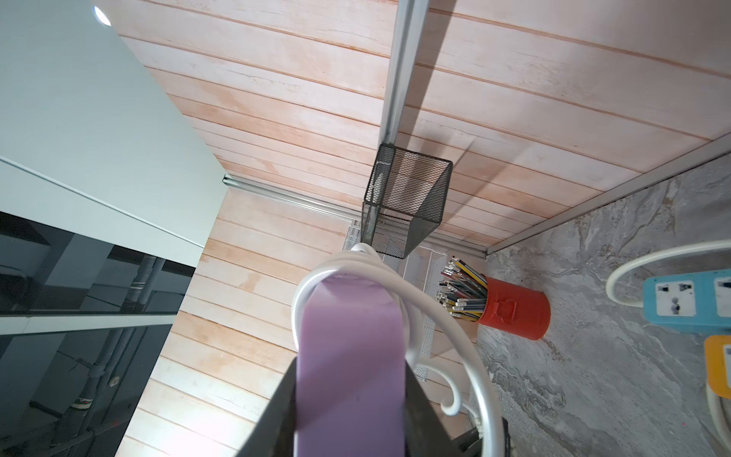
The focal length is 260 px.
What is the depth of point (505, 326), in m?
0.484
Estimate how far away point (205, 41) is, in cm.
43.5
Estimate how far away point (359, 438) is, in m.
0.075
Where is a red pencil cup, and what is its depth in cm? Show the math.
Pixel: (516, 313)
Edge pixels: (487, 302), (549, 319)
Size in pixels = √((549 − 487)² + (319 − 302)²) = 64 px
True size ≈ 11.6 cm
Depth = focal length × true size ÷ size in pixels = 260 × 11.6 ÷ 64 = 47.1 cm
